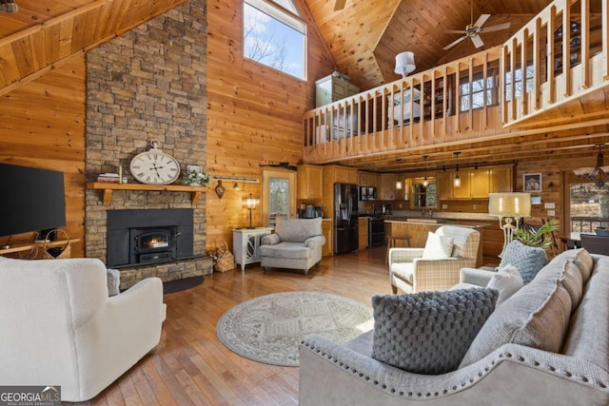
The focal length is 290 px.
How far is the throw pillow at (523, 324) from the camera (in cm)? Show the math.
Edge pixels: (459, 367), (567, 292)
Real size ≈ 44.2 cm
Size in pixels = √((567 − 459)² + (367 − 292)²) = 131 px
Depth = focal length × real size ÷ size in pixels = 290 × 44.2 ÷ 131 = 97.8 cm
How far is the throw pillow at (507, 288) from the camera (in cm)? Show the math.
Edge pixels: (487, 287), (515, 266)
Real size ≈ 19.8 cm
Size in pixels = √((515 − 487)² + (287 − 266)²) = 35 px
Depth = focal length × real size ÷ size in pixels = 290 × 19.8 ÷ 35 = 164.1 cm
